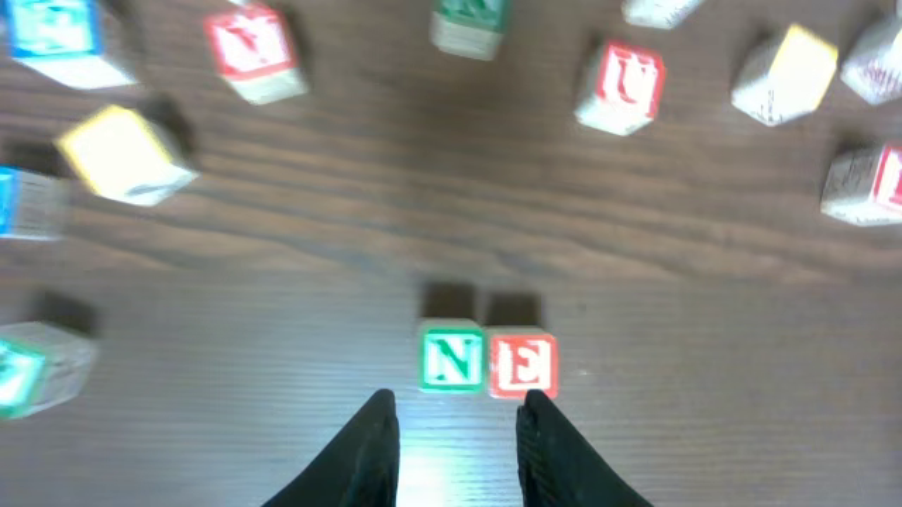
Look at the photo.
Listing them left to right as the camera sees them, which should I name first, the red-topped cube @ x=627, y=72 or the yellow-topped cube @ x=120, y=152?
the yellow-topped cube
Trimming the image from the bottom edge upward, which of the red-topped cube @ x=627, y=72 or the yellow-topped cube @ x=120, y=152 stays visible longer?
the red-topped cube
Looking at a see-through print of this image from behind, is the red-topped cube @ x=627, y=72 to the right or left of the yellow-topped cube @ x=120, y=152?
left
